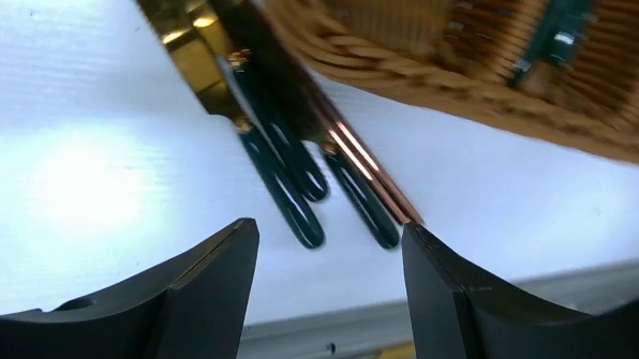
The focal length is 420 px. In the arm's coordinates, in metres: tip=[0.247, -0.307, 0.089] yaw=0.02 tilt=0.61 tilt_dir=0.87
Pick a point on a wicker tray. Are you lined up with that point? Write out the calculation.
Wicker tray: at (380, 27)
Going straight down, the gripper lands at: (273, 164)
Gap right in the picture ≈ 0.055 m
Gap up in the picture ≈ 0.061 m
Picture right, in the arm's axes = (cos(yaw), sin(yaw)) = (cos(0.02), sin(0.02)) = (1.000, 0.020)
Picture up, in the arm's axes = (-sin(yaw), cos(yaw)) = (-0.020, 1.000)
Move = gap right × picture right + gap up × picture up = 0.055 × (1.000, 0.020) + 0.061 × (-0.020, 1.000) = (0.054, 0.062) m
Goal = tip + move = (0.247, -0.307) + (0.054, 0.062) = (0.301, -0.245) m
Length of the move = √(0.054² + 0.062²) = 0.082 m
Lined up (within 0.02 m)? 0.082 ≥ 0.02, so no
